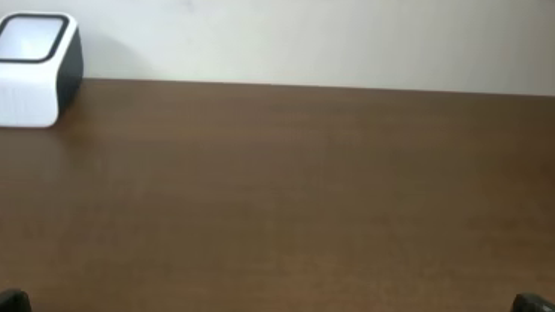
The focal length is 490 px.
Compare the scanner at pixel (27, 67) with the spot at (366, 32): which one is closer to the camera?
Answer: scanner at pixel (27, 67)
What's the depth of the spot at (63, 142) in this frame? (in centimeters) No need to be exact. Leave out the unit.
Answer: 48
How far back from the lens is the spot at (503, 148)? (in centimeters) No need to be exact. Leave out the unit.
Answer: 52
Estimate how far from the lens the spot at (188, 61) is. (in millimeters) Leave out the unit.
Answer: 614
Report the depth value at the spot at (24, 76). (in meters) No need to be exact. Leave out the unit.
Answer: 0.48
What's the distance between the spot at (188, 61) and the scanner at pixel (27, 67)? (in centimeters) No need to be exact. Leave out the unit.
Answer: 20
